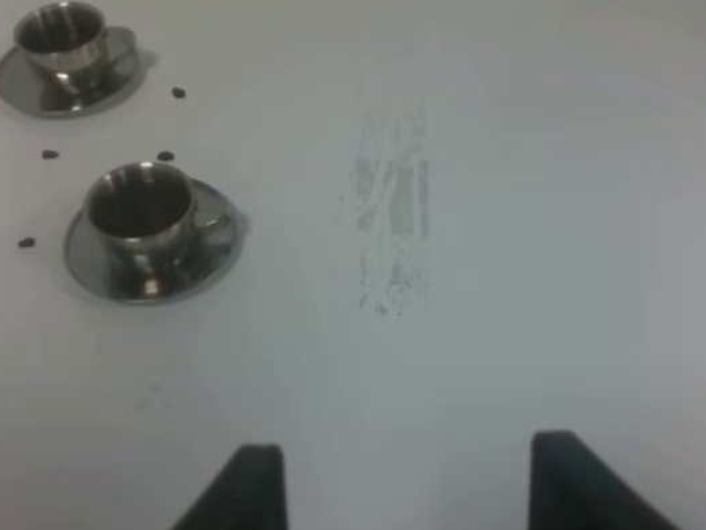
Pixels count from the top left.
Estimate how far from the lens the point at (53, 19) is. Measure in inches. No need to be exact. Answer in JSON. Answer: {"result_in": 21}
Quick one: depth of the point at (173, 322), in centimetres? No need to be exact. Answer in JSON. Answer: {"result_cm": 42}
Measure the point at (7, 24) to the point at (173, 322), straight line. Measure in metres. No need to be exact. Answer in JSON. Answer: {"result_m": 0.29}
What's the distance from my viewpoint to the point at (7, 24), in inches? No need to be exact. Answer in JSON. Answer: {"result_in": 23}
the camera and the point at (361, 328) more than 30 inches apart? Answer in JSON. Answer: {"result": false}
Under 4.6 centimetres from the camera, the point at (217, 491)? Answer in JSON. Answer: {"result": false}
